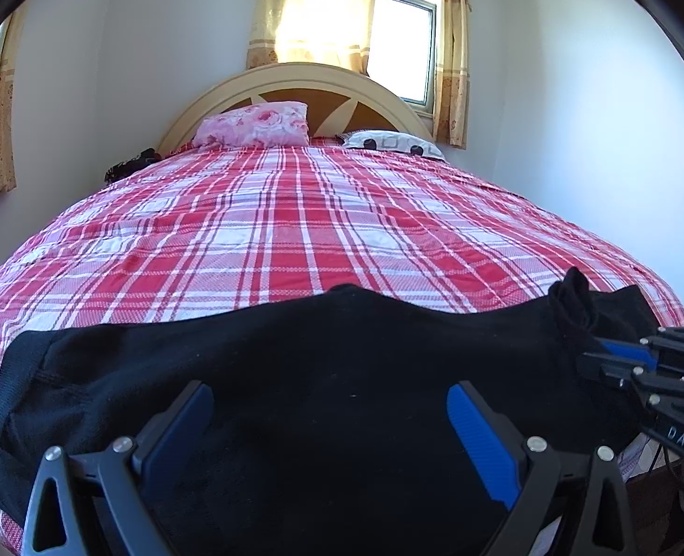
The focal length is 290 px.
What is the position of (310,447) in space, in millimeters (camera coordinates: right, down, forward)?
(-13, 71, 106)

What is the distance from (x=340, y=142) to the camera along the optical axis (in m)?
1.57

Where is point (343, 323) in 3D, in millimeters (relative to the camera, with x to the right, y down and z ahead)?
(1, 25, 157)

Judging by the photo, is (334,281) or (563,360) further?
(334,281)

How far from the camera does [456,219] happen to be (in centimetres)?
44.5

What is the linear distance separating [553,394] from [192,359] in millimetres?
210

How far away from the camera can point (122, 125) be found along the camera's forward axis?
1.31 meters

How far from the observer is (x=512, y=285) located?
0.25 meters

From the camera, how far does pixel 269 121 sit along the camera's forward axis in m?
1.17

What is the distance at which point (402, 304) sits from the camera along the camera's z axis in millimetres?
170

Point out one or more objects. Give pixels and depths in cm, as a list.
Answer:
- pink floral pillow (257, 125): 115.0 cm
- curved headboard (290, 76): 143.3 cm
- white patterned pillow (393, 144): 144.6 cm
- bed (290, 226): 34.1 cm

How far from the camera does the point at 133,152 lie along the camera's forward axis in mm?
1425

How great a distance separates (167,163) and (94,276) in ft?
2.85

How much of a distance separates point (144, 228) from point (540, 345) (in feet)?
1.46

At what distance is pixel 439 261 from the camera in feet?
0.99

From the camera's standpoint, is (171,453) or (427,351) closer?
(171,453)

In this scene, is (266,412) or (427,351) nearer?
(266,412)

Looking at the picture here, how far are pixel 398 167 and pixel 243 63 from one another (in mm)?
1349
